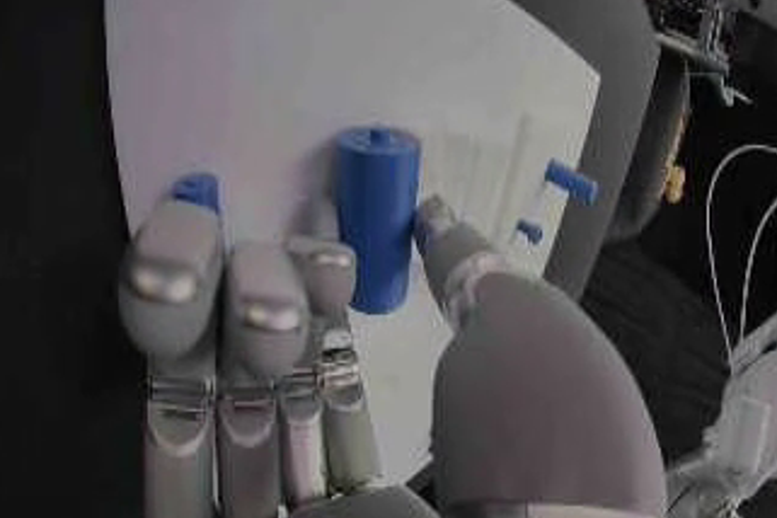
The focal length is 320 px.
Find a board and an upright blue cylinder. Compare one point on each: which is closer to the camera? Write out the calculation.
Board: pixel (269, 10), depth: about 8.4 cm
Upright blue cylinder: pixel (378, 204), depth: about 11.6 cm
Comparison: 8.4 < 11.6
Closer: board
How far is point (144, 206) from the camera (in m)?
0.086
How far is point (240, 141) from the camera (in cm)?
9.8
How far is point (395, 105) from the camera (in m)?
0.130
